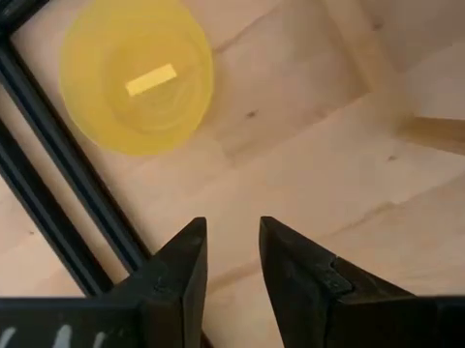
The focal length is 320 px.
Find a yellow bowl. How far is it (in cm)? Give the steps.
Position in the image: (137, 59)
Edge pixels: (60, 77), (212, 77)
Span in the image = 212 - 60 = 152 px
Real span ≈ 13.0 cm
Depth = focal length * real span / span in the image = 320 * 13.0 / 152 = 27.4 cm
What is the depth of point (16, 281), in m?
0.33
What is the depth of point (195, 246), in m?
0.08
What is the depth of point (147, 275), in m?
0.06
